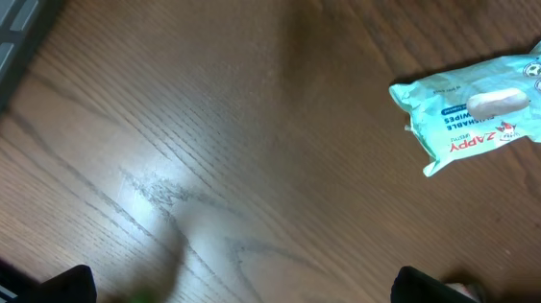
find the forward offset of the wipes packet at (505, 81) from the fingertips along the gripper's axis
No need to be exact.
It's 18 centimetres.
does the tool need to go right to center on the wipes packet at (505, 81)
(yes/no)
yes
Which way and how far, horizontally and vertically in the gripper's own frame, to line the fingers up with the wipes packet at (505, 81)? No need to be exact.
Move the gripper 20 centimetres to the right and 3 centimetres up.
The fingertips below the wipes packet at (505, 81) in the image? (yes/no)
Yes.
